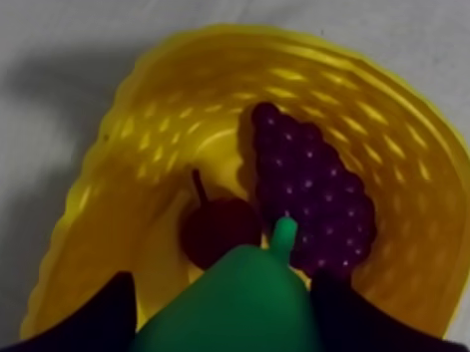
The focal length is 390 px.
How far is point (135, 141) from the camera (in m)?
0.203
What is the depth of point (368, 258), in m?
0.238
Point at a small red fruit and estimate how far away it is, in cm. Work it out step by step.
Position in the image: (220, 232)
Edge pixels: (191, 261), (233, 197)
Span in pixels = √((233 - 191)² + (261 - 197)²) = 77 px
Actual span ≈ 4.9 cm
Depth = focal length × actual span / span in pixels = 390 × 4.9 / 77 = 24.8 cm
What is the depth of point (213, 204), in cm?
24.6
